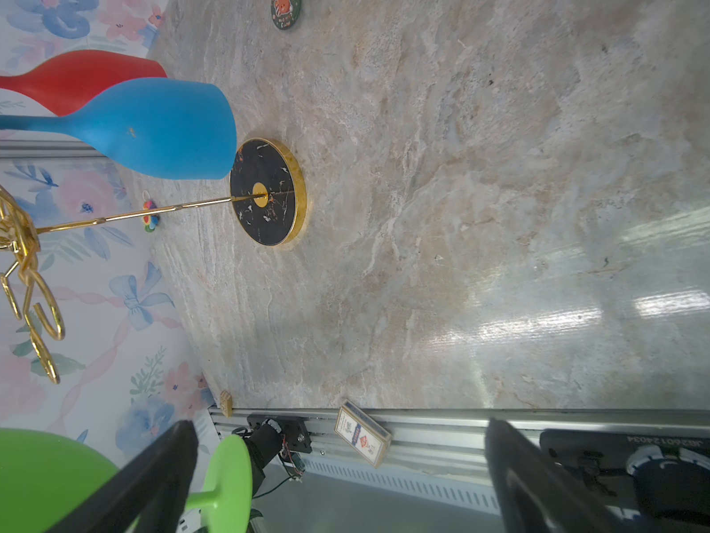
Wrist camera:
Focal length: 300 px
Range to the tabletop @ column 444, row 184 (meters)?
0.327
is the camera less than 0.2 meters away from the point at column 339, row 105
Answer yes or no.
No.
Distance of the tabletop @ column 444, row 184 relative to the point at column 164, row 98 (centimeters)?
27.1
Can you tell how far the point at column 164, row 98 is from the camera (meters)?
0.233
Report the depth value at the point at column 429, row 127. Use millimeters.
320
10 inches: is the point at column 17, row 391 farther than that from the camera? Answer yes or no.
Yes.
